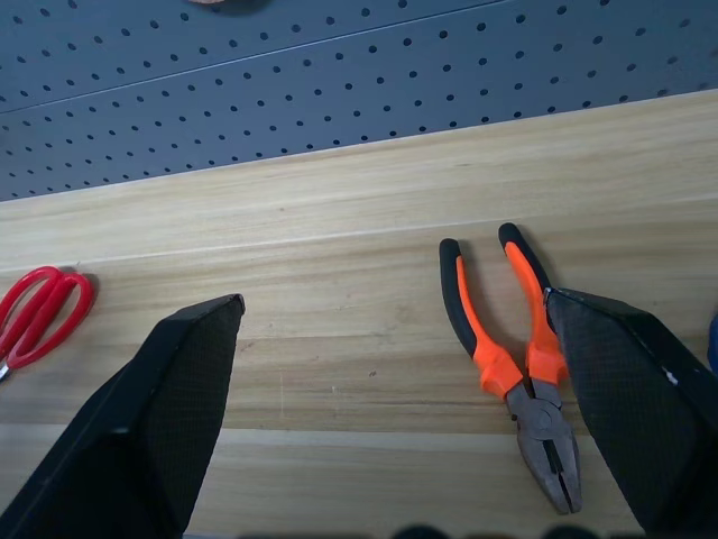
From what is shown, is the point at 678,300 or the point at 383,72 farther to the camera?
the point at 383,72

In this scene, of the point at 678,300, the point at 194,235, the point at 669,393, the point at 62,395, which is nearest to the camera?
the point at 669,393

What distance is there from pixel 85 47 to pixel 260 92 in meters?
0.129

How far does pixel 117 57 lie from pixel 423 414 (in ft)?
1.073

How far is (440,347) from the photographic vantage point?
0.792ft

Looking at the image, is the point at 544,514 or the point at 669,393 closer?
the point at 669,393

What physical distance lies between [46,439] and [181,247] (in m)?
0.155

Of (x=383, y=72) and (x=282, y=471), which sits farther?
(x=383, y=72)

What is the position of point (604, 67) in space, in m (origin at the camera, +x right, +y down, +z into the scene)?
(0.172, -0.138, 0.299)

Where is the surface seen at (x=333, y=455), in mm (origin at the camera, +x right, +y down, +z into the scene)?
(-10, 95, 224)

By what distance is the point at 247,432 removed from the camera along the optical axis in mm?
243

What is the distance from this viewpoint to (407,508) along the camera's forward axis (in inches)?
7.93

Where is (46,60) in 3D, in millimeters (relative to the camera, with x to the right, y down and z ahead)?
(-231, -157, 328)

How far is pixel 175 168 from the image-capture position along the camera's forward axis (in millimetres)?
407

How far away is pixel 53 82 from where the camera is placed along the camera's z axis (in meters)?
0.344

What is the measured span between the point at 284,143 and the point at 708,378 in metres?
0.352

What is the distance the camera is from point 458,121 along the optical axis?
0.342 metres

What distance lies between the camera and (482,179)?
12.10 inches

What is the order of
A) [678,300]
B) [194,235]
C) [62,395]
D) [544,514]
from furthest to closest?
1. [194,235]
2. [62,395]
3. [678,300]
4. [544,514]

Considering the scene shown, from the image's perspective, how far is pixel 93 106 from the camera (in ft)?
1.175

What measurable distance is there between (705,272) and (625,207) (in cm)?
5.7

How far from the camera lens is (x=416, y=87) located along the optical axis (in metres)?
0.323

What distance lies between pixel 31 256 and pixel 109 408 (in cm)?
41.8
